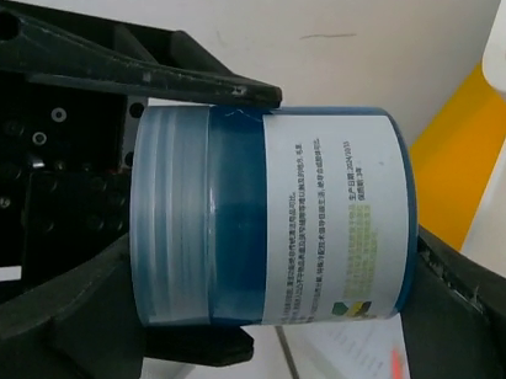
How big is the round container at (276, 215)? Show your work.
Actual size ≈ 6.8 cm
Opposite edges: (132, 215), (415, 215)
Apparent size = 415 - 132 = 283 px
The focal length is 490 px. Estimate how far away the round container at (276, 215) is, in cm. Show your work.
Distance = focal length × actual size / apparent size = 490 × 6.8 / 283 = 11.8 cm
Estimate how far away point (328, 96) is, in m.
0.65
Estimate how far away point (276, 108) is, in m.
0.13
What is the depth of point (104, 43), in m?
0.17
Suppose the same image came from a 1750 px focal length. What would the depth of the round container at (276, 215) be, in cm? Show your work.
Distance = focal length × actual size / apparent size = 1750 × 6.8 / 283 = 42.0 cm
